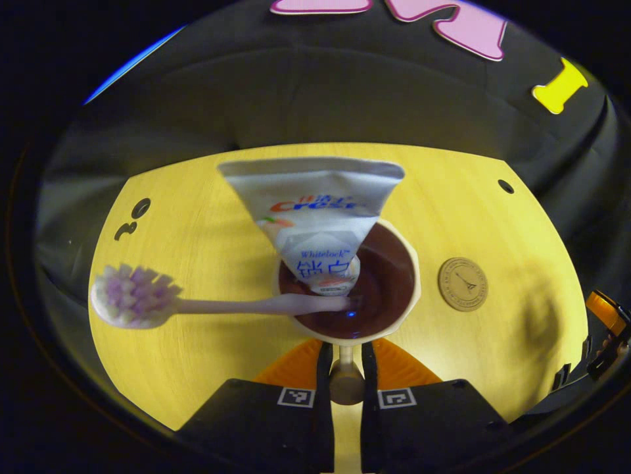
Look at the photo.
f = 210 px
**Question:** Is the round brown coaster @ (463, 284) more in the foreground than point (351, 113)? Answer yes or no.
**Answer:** Yes.

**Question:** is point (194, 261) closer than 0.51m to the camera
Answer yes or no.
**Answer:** Yes.

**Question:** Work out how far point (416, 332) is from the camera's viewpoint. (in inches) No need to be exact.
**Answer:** 8in.

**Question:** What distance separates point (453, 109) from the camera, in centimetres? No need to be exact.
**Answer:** 27cm.

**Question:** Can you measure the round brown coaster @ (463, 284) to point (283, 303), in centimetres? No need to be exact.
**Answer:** 27cm.

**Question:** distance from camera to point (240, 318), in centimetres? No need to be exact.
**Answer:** 23cm.

